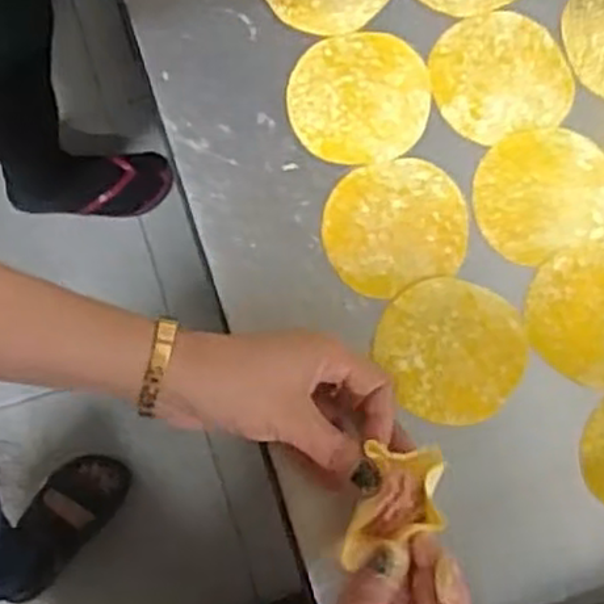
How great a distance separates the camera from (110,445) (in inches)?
50.83

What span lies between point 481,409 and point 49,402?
91.7 centimetres

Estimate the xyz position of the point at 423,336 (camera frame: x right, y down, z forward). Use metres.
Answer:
(0.068, 0.020, 0.507)

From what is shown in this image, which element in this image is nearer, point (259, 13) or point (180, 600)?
point (259, 13)

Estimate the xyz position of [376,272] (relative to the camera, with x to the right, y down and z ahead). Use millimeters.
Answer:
(42, -17, 513)

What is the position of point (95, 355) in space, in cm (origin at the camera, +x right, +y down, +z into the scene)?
(-9.3, 2.4, 39.6)

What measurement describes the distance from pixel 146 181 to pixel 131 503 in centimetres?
47.4

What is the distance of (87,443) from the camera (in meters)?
1.286

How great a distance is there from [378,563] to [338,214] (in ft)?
0.692

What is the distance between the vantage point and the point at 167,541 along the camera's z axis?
1251 millimetres

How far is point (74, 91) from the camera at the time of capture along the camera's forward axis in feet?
4.312

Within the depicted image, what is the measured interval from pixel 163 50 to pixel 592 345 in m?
0.303

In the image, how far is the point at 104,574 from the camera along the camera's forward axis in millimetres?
1233

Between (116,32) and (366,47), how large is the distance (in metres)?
0.804

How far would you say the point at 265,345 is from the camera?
43.0 centimetres

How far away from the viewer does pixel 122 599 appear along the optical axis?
3.933ft

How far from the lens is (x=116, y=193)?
1302 millimetres

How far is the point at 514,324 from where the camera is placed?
50.9 cm

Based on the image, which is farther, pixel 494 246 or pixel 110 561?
pixel 110 561

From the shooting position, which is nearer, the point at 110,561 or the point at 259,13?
the point at 259,13

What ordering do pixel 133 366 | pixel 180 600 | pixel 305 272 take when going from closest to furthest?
pixel 133 366
pixel 305 272
pixel 180 600

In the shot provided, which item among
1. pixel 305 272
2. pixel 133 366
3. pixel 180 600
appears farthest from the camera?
pixel 180 600

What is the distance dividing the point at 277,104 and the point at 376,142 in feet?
0.204
